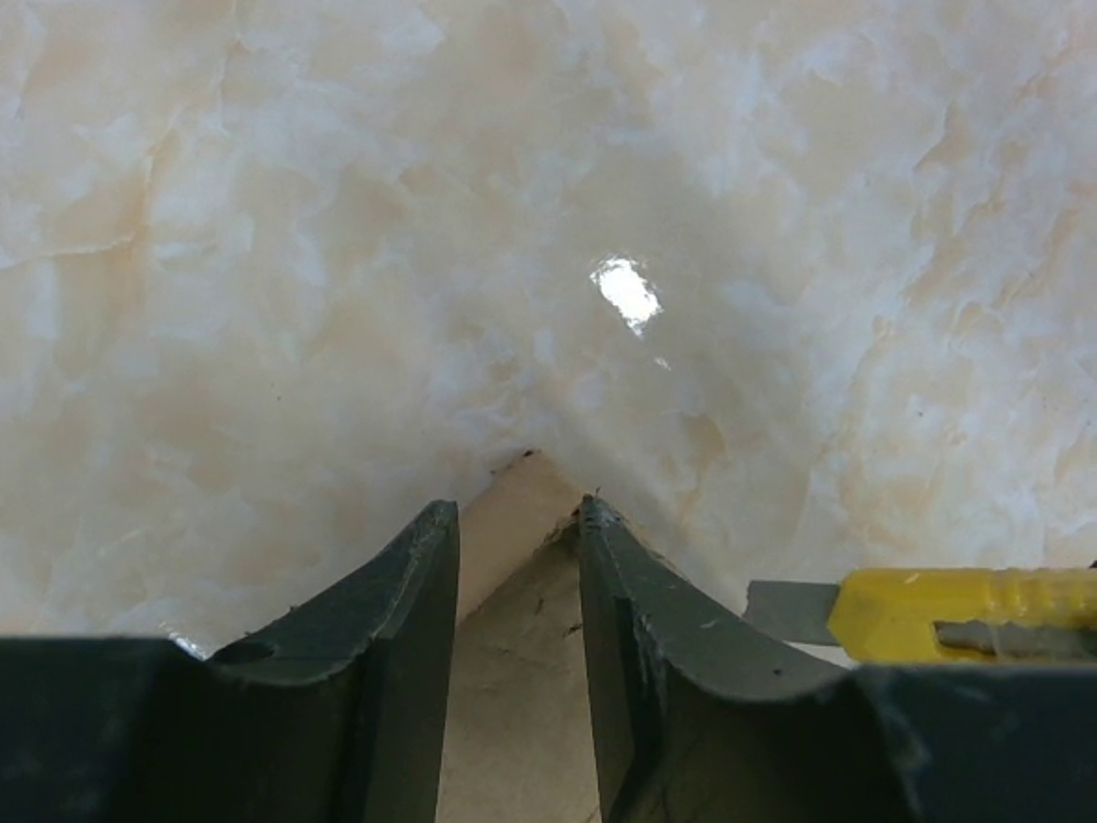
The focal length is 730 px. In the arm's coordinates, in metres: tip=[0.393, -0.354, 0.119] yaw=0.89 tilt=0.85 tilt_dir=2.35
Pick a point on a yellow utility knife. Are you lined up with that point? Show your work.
Yellow utility knife: at (893, 615)
Going straight down, the gripper lands at: (482, 473)
Offset right in the picture ≈ 0.062 m
Offset up in the picture ≈ -0.013 m
Picture right, in the arm's axes = (cos(yaw), sin(yaw)) = (cos(0.89), sin(0.89)) = (0.629, 0.777)
Picture up, in the arm's axes = (-sin(yaw), cos(yaw)) = (-0.777, 0.629)
Move = offset right × picture right + offset up × picture up = 0.062 × (0.629, 0.777) + (-0.013) × (-0.777, 0.629) = (0.049, 0.040) m
Goal = tip + move = (0.393, -0.354) + (0.049, 0.040) = (0.442, -0.314) m
Length of the move = √(0.049² + 0.040²) = 0.063 m
Lined up (within 0.02 m)? 0.063 ≥ 0.02, so no
